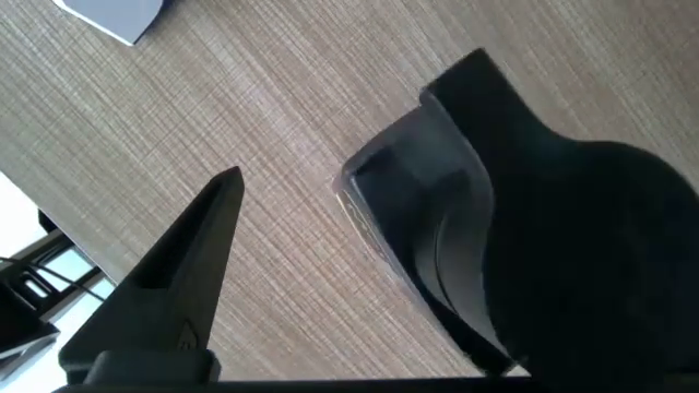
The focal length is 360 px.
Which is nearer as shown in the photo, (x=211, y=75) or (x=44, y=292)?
(x=211, y=75)

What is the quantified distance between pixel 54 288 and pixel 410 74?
0.74 metres

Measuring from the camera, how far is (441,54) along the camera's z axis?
0.544 feet

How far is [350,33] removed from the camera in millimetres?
165

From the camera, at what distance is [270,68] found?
168 mm

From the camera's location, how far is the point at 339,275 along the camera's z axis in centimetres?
18.2

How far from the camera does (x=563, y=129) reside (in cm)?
16.9

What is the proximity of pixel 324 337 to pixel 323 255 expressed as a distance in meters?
0.04

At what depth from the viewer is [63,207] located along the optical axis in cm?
18.1

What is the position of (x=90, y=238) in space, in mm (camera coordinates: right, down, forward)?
(-132, 22, 183)

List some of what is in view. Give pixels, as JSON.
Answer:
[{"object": "bottle", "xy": [410, 207]}]

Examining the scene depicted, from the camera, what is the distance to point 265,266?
0.599 feet

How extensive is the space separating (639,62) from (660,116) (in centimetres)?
2.7

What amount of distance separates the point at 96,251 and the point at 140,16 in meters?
0.12

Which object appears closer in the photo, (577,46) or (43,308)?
(577,46)

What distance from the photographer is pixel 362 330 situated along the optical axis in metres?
0.19

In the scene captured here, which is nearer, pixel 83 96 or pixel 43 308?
pixel 83 96

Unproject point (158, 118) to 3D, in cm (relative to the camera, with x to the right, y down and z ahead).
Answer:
(-9.1, -3.7, 17.3)
